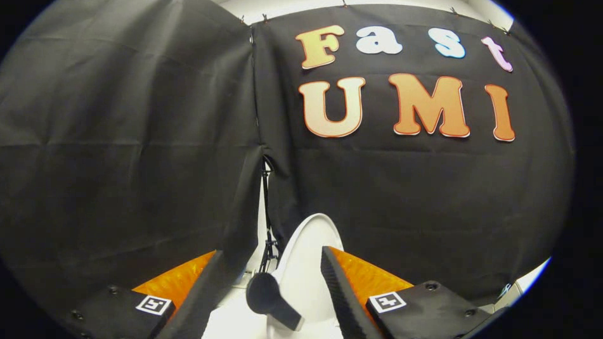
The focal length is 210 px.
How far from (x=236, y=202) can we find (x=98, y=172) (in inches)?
25.25

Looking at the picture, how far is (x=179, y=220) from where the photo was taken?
2.062 feet

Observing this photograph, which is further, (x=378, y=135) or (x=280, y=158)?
(x=280, y=158)

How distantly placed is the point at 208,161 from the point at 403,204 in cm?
91.6

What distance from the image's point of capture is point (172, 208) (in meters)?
0.612

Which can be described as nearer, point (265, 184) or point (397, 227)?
point (397, 227)

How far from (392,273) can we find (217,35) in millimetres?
1814

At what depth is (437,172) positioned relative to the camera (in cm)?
82.0

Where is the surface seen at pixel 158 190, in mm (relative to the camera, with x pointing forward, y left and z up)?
(567, 467, -81)

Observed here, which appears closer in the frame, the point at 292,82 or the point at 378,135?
the point at 378,135

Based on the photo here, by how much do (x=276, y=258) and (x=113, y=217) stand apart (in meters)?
1.063

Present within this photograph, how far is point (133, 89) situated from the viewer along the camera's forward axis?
0.470 meters

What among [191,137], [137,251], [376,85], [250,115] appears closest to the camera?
[137,251]

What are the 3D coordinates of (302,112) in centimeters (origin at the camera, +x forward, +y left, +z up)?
(109.8, -1.3, 35.7)

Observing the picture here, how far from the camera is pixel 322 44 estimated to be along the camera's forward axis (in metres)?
1.014

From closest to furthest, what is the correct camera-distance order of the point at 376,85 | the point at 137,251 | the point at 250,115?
the point at 137,251 < the point at 376,85 < the point at 250,115

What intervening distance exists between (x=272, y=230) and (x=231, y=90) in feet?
3.185

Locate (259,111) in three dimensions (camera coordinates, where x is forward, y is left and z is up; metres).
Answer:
(1.155, 0.238, 0.389)

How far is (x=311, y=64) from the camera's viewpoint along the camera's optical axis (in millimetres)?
1049

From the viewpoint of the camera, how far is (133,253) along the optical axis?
1.413 feet

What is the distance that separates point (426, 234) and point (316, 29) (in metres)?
1.474

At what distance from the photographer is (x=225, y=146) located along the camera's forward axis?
89.8 cm

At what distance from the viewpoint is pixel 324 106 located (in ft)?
3.381
